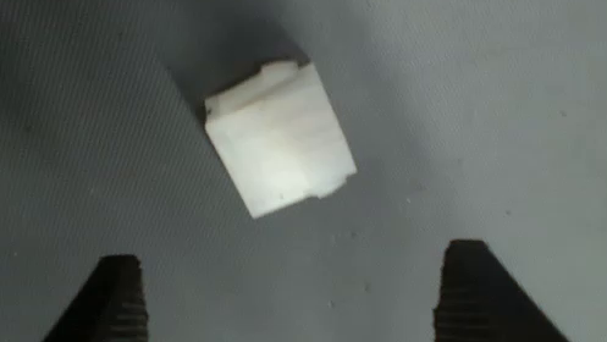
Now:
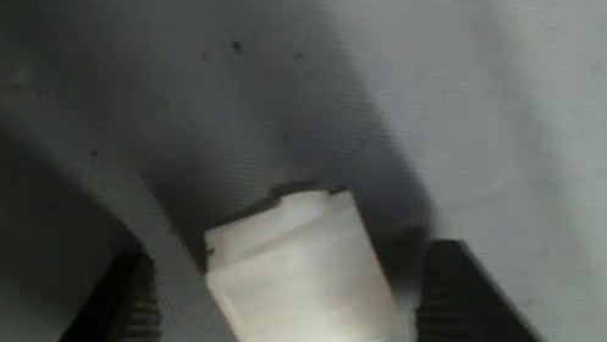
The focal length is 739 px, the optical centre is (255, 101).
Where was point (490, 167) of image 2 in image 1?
[421, 46]
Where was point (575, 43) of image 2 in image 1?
out of view
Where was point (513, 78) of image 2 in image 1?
out of view
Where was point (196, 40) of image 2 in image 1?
out of view
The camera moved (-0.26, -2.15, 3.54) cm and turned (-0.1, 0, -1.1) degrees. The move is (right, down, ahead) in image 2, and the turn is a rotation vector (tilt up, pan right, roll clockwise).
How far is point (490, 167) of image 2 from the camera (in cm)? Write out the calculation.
In image 1: (421, 46)
Lens distortion: small
With the camera's turn undone = (421, 46) rotated by (0.1, 0, 1.1) degrees = (422, 48)
Shift in y = 48 - 167 = -119 px
Pixels from centre = 48 - 101 = -53 px
Depth = (focal length × move down - pixels from centre × move ahead) / shift = (739 × (-2.15) - (-53) × 3.54) / (-119) = (-1588.85 - (-187.62)) / (-119) = -1401.23 / (-119) = 11.8 cm
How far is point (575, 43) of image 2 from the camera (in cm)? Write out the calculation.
In image 1: out of view, so can't triangulate
Estimated depth ≈ 11.1 cm
